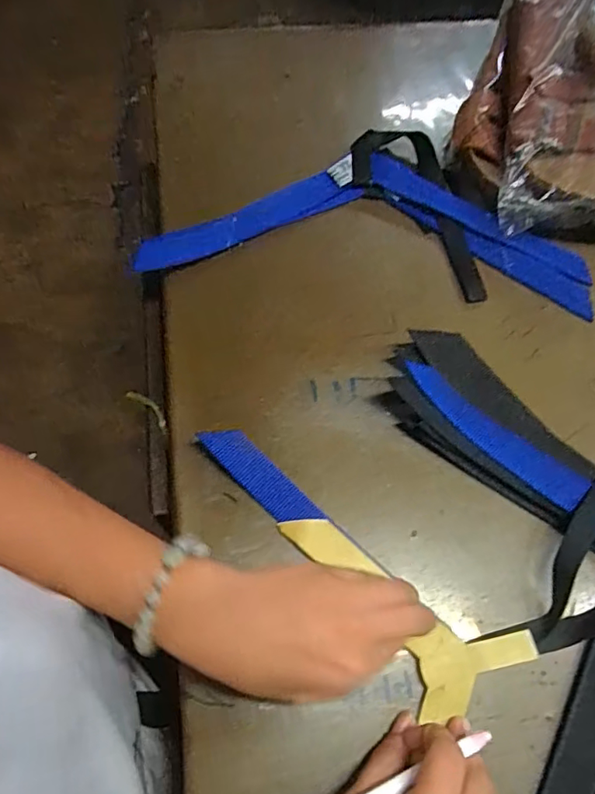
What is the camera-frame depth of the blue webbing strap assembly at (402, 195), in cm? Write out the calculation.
Opposite edges: (136, 249), (591, 298)
True size parallel to the image plane ~ 38.2 cm
Size in pixels = sqrt((591 - 136)**2 + (298 - 249)**2) = 458 px
Focal length ~ 520 px
Depth = focal length * true size / size in pixels = 520 * 38.2 / 458 = 43.4 cm
